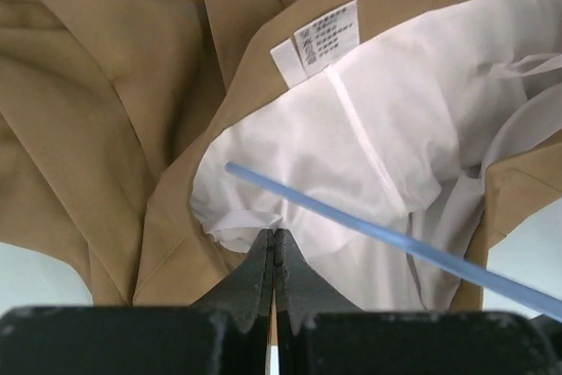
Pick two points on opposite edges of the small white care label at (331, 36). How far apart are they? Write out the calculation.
Real size ~ 3.1 cm
Opposite edges: (300, 55), (357, 21)
Apparent size = sqrt((357 - 300)**2 + (55 - 21)**2) = 66 px
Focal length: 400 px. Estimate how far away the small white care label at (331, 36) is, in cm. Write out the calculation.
Distance = focal length * real size / apparent size = 400 * 3.1 / 66 = 18.8 cm
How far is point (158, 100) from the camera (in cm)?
21.0
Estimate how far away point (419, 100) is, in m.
0.214
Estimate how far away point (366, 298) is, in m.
0.261
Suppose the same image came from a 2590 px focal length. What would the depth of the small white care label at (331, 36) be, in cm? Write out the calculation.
Distance = focal length * real size / apparent size = 2590 * 3.1 / 66 = 121.7 cm
